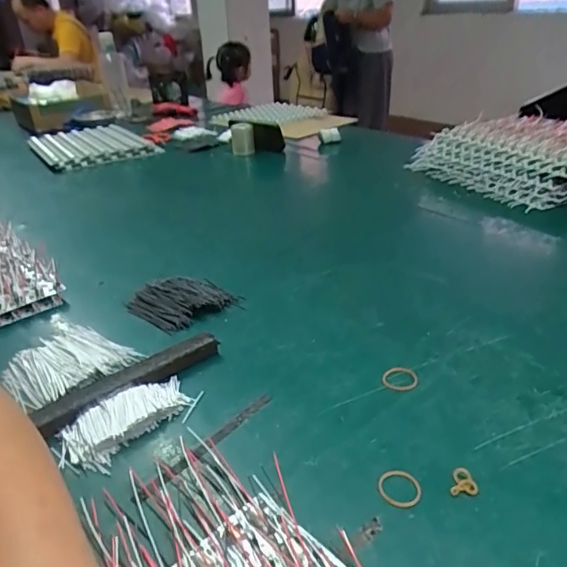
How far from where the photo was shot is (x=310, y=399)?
1.446 feet

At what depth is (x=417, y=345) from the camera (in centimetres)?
51.0

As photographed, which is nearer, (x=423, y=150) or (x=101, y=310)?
(x=101, y=310)

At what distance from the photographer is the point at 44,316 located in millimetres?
594

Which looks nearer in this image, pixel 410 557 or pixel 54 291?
pixel 410 557

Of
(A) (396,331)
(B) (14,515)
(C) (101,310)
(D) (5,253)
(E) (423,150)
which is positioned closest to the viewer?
(B) (14,515)

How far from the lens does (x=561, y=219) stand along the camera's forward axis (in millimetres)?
813

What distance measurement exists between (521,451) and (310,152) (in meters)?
1.026

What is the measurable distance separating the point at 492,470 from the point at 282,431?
0.528 feet

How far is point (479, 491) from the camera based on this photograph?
35.4 cm

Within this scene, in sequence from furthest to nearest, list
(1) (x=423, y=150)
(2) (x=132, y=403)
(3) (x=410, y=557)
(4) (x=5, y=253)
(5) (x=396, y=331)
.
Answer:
1. (1) (x=423, y=150)
2. (4) (x=5, y=253)
3. (5) (x=396, y=331)
4. (2) (x=132, y=403)
5. (3) (x=410, y=557)

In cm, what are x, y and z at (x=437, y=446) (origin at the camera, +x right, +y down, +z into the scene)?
(12.0, 12.7, 39.0)

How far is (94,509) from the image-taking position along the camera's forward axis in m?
0.350

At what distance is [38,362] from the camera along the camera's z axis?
48.6 cm

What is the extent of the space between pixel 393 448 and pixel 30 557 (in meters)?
0.263

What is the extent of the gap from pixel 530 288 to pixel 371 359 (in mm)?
255

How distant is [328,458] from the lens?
387mm

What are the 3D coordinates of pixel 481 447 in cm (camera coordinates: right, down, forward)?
(15.4, 12.8, 38.9)

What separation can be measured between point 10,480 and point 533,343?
0.465m

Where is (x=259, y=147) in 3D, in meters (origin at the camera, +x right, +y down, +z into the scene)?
(-0.061, -0.345, 1.271)

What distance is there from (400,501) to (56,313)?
1.471 feet

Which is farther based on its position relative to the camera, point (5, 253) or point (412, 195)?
point (412, 195)

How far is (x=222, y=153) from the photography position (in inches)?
48.98
